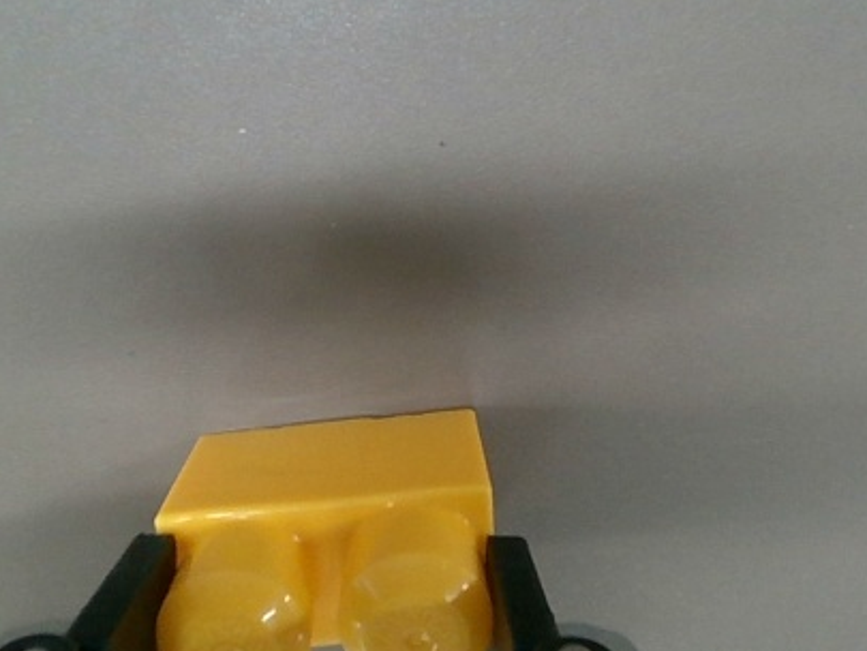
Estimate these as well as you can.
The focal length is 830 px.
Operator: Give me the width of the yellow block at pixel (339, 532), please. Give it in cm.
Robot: about 5.3 centimetres
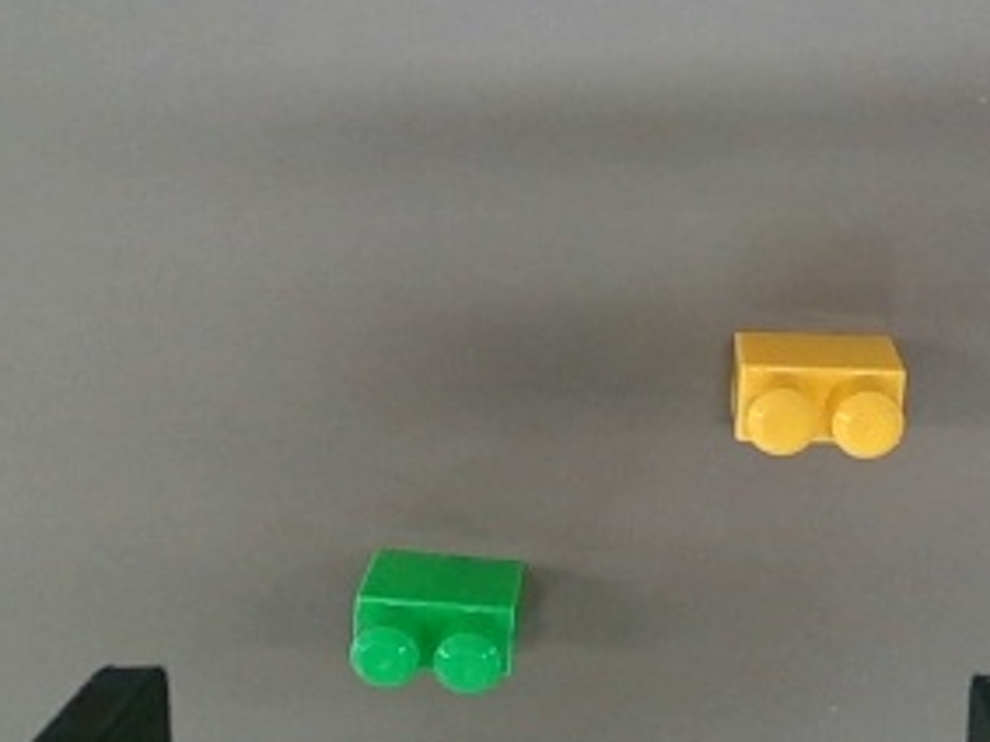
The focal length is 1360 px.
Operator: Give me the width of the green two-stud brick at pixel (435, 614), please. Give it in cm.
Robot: about 6.3 centimetres
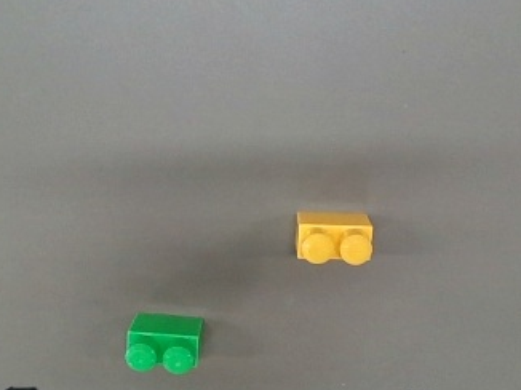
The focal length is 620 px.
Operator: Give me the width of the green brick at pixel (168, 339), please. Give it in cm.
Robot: about 4.4 centimetres
